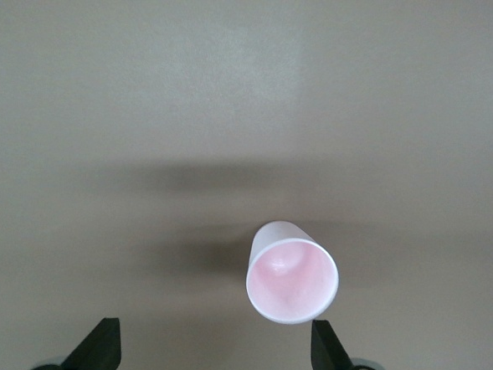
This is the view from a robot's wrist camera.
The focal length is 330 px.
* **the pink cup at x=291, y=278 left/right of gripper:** right
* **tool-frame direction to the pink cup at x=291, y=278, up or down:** down
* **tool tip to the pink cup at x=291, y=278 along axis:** 16.9 cm
